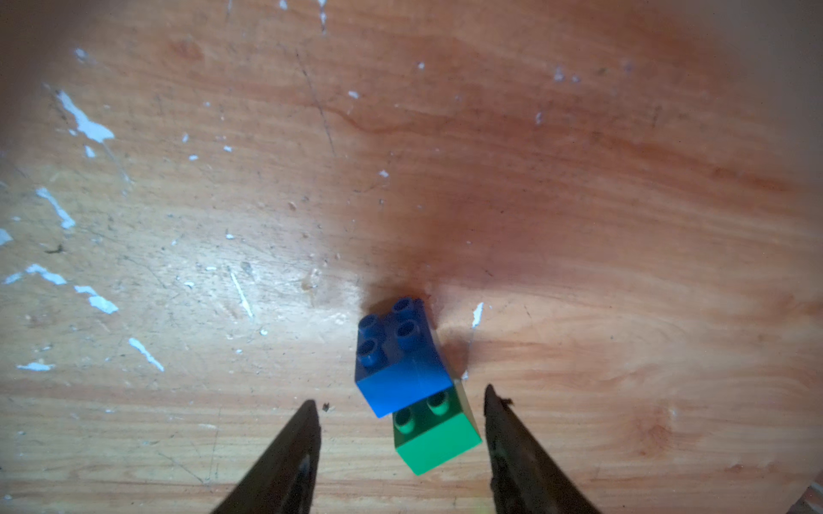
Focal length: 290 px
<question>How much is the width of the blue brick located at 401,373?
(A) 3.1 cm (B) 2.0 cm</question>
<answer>(A) 3.1 cm</answer>
